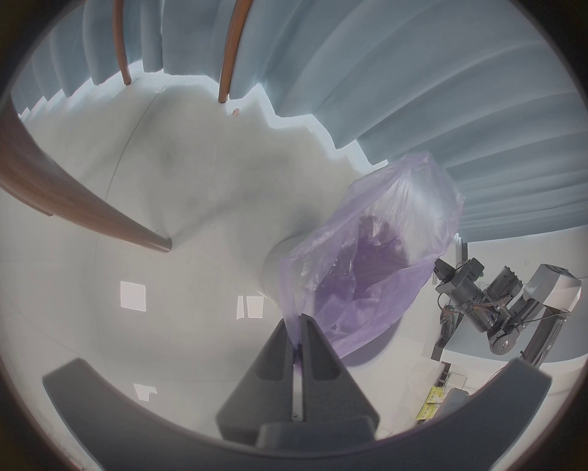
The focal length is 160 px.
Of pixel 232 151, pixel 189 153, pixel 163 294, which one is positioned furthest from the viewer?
pixel 232 151

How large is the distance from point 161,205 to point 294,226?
0.322 metres

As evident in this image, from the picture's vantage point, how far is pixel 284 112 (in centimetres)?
39.4

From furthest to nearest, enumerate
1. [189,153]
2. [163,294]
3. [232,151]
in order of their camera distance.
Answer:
[232,151], [189,153], [163,294]

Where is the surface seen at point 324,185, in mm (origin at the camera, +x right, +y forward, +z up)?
(96, 481, 157)

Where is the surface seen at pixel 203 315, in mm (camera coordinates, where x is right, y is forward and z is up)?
(-196, 295, -172)

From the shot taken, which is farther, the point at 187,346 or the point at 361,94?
the point at 361,94

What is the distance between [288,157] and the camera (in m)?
0.433

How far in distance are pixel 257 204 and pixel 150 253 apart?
0.873 feet

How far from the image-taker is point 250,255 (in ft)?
1.190

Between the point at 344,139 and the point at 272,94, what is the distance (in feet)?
0.853

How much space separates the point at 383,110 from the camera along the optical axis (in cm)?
30.6

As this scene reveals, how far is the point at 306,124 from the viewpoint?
475 mm

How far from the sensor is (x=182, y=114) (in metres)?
0.298

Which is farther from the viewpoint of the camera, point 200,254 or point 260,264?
point 260,264

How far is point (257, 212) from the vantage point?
0.379 meters

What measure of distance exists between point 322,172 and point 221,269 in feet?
1.321

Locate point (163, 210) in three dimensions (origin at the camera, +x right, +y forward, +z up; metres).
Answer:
(-0.278, 0.279, 0.054)

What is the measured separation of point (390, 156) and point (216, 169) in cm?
57.2

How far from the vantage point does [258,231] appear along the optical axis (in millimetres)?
376

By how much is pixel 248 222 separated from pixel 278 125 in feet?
1.037

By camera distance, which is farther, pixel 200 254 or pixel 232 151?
pixel 232 151

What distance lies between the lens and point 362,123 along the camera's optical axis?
1.222 feet
